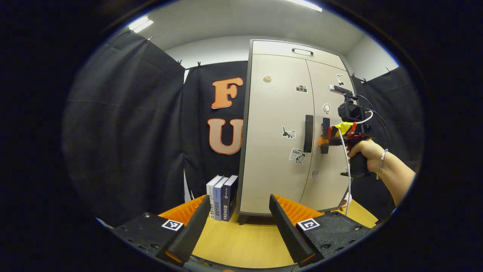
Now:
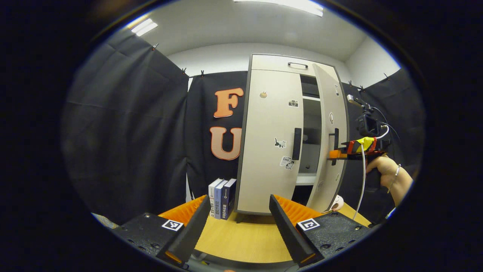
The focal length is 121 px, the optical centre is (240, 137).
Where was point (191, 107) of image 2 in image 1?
[187, 99]
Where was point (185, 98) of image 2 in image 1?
[181, 90]
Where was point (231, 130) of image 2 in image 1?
[231, 121]
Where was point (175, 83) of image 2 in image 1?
[170, 75]
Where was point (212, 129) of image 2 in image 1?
[210, 121]
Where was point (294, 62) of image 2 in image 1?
[298, 48]
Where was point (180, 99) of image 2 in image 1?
[175, 91]
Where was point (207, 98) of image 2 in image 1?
[204, 89]
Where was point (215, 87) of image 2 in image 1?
[213, 78]
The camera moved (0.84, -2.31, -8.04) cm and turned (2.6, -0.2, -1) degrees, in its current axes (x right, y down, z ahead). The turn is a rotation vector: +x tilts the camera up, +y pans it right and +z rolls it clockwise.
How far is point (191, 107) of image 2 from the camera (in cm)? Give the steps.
Match in image 1: (187, 99)
Lens distortion: too large to triangulate
Depth: about 112.1 cm
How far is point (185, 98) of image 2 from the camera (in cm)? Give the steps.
Match in image 1: (181, 90)
Lens distortion: too large to triangulate
Depth: about 111.5 cm
